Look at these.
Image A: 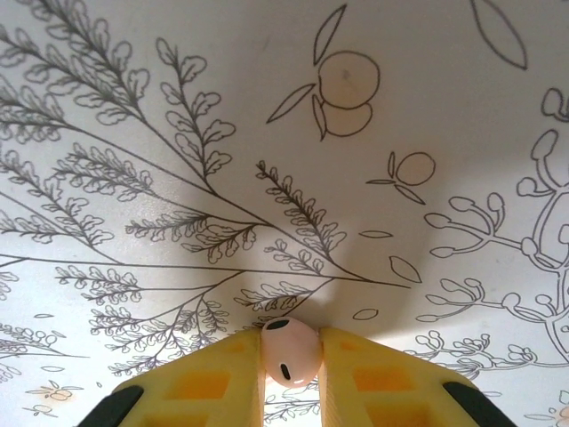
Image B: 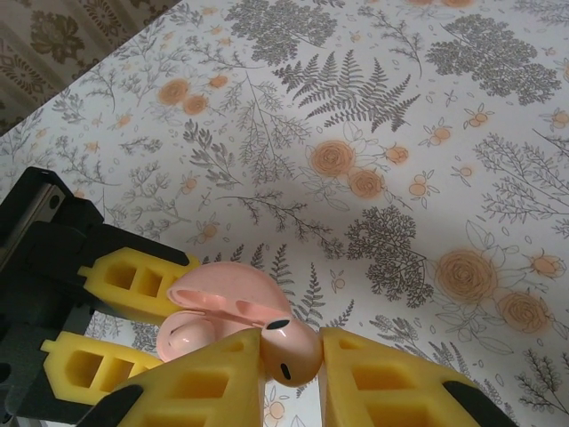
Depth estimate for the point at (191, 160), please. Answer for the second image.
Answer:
35.6cm
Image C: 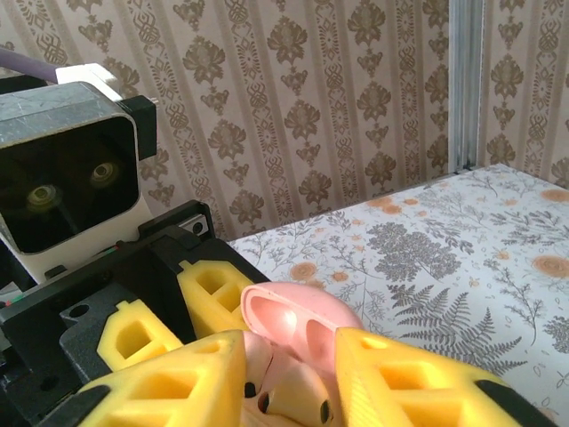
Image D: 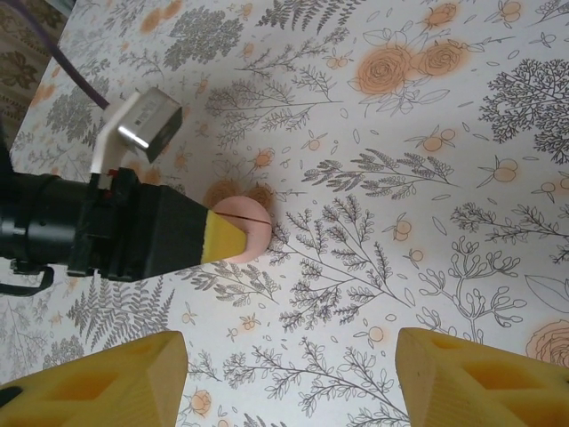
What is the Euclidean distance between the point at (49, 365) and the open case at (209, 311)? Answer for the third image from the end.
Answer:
5.3cm
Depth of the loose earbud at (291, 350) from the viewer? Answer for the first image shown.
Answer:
7.9cm
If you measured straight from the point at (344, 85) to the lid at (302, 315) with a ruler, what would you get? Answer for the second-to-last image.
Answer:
60.0cm
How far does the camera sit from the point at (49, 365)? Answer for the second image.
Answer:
11.1cm
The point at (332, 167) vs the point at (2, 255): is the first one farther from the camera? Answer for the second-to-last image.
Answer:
Yes
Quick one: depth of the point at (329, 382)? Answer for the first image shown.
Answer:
6.6cm
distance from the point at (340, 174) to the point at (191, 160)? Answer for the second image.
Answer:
15.4cm
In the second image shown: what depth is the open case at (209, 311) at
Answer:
12.8cm
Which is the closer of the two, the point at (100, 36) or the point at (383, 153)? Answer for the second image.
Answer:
The point at (383, 153)
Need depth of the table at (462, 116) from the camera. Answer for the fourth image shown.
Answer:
22.8cm
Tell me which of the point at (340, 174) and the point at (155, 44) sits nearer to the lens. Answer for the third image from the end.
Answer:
The point at (340, 174)
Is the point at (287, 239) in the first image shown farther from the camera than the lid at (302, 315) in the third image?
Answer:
No
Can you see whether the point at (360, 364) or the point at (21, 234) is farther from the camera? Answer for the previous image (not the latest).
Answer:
The point at (21, 234)
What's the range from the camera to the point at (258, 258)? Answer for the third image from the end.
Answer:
29.3cm
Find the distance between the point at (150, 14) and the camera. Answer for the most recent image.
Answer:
48.3cm
